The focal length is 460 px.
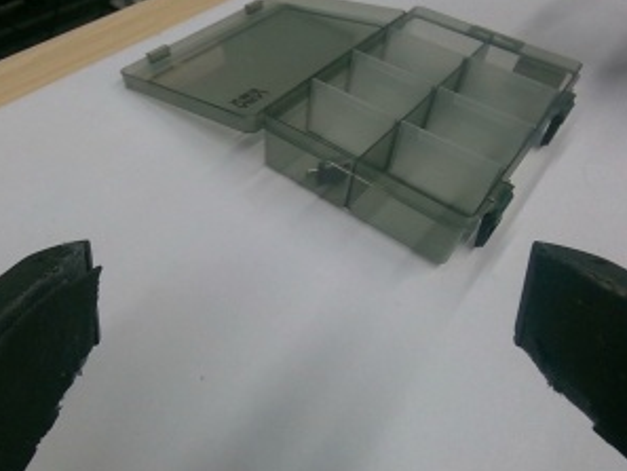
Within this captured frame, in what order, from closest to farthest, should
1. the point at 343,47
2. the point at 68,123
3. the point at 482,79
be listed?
the point at 68,123
the point at 482,79
the point at 343,47

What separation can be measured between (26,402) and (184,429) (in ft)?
0.465

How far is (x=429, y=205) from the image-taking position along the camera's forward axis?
233mm

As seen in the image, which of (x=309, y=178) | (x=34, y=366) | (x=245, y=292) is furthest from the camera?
(x=309, y=178)

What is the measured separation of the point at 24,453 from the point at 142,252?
0.190 metres

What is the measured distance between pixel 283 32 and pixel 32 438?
0.399 metres

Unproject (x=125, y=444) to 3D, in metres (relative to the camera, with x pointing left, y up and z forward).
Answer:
(0.079, -0.088, 0.185)

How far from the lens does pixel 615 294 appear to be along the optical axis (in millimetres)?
77

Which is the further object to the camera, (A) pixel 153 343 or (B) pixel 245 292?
(B) pixel 245 292

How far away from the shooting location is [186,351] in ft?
0.699

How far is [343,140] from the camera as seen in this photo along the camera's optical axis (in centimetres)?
30.7

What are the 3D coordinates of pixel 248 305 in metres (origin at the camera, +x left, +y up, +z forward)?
(0.034, -0.036, 0.233)

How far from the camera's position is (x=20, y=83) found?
350 millimetres

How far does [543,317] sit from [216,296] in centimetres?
17.1

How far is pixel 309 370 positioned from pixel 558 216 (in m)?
0.189

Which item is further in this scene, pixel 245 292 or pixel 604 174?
pixel 604 174

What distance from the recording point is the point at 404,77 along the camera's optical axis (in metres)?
0.309

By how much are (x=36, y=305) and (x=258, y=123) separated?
8.89 inches

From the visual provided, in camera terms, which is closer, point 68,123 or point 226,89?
point 68,123

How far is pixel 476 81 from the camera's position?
1.091 feet

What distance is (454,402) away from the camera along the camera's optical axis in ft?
0.707

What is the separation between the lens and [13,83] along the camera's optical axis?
0.349 m

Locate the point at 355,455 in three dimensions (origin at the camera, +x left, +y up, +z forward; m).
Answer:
(-0.017, -0.092, 0.195)
